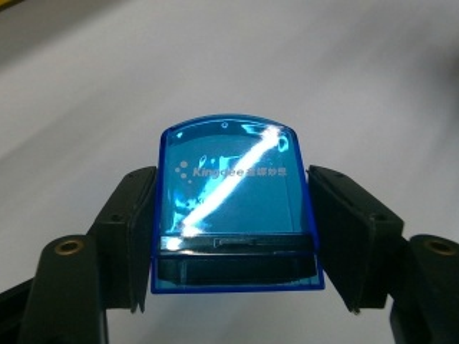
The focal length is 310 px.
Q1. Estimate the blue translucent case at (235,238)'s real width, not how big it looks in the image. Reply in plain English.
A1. About 45 millimeters.

